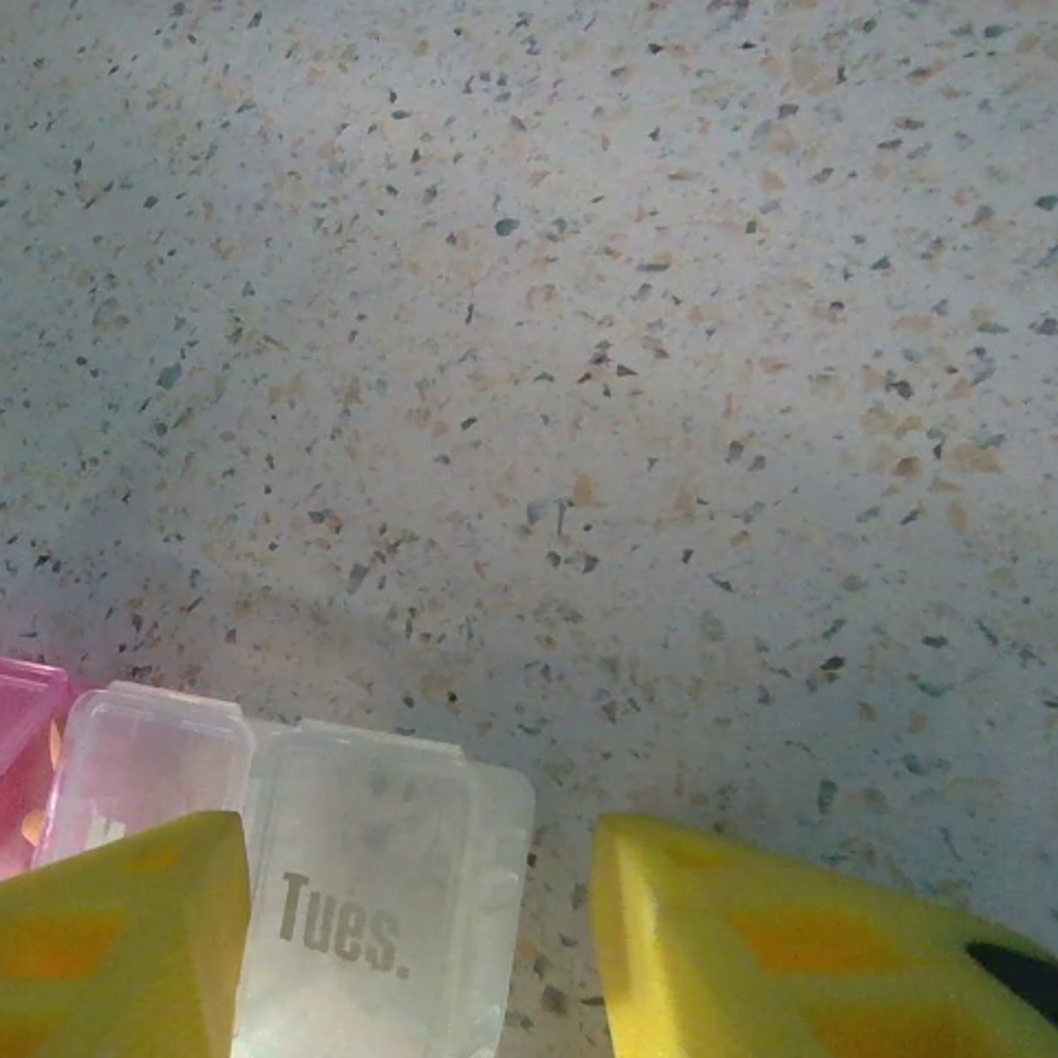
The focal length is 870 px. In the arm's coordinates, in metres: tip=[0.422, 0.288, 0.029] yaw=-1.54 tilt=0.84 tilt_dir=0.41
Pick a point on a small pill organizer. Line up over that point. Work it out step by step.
Small pill organizer: pixel (386, 843)
Where the gripper would land: (419, 858)
Offset right in the image ≈ -0.002 m
Offset up in the image ≈ 0.002 m
Image right, in the arm's axes = (cos(yaw), sin(yaw)) = (cos(-1.54), sin(-1.54)) = (0.031, -1.000)
Image up, in the arm's axes = (-sin(yaw), cos(yaw)) = (1.000, 0.031)
Move = offset right × image right + offset up × image up = -0.002 × (0.031, -1.000) + 0.002 × (1.000, 0.031) = (0.002, 0.002) m
Goal = tip + move = (0.422, 0.288) + (0.002, 0.002) = (0.424, 0.290) m
Length of the move = √(0.002² + 0.002²) = 0.003 m
Lined up before moving (within 0.02 m)? 0.003 < 0.02, so yes
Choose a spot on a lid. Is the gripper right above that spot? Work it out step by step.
Lid: pixel (150, 754)
Where the gripper would land: (419, 858)
Offset right in the image ≈ -0.032 m
Offset up in the image ≈ 0.012 m
Image right, in the arm's axes = (cos(yaw), sin(yaw)) = (cos(-1.54), sin(-1.54)) = (0.031, -1.000)
Image up, in the arm's axes = (-sin(yaw), cos(yaw)) = (1.000, 0.031)
Move = offset right × image right + offset up × image up = -0.032 × (0.031, -1.000) + 0.012 × (1.000, 0.031) = (0.011, 0.032) m
Goal = tip + move = (0.422, 0.288) + (0.011, 0.032) = (0.433, 0.320) m
Length of the move = √(0.011² + 0.032²) = 0.034 m
Lined up (within 0.02 m)? 0.034 ≥ 0.02, so no
